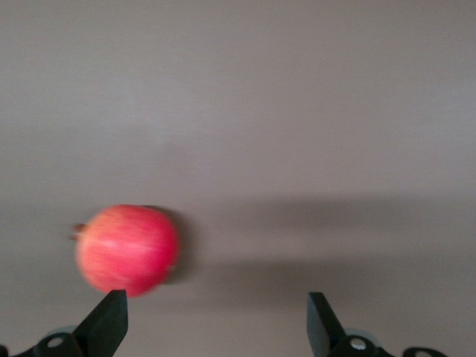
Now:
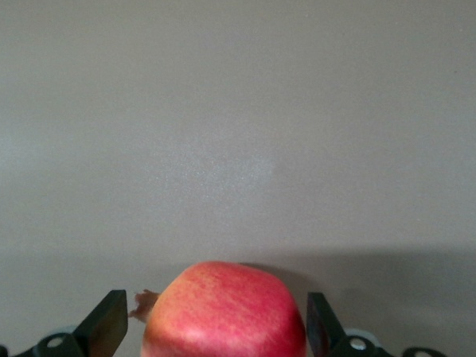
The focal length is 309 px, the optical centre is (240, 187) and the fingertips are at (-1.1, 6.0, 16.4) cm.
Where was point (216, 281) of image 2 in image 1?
[122, 215]
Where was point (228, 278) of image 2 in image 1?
[130, 214]
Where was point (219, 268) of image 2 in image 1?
[124, 208]
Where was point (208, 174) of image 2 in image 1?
[119, 146]
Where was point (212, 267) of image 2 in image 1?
[120, 208]
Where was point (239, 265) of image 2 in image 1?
[140, 207]
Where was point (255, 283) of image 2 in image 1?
[146, 216]
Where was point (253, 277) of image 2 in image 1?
[146, 213]
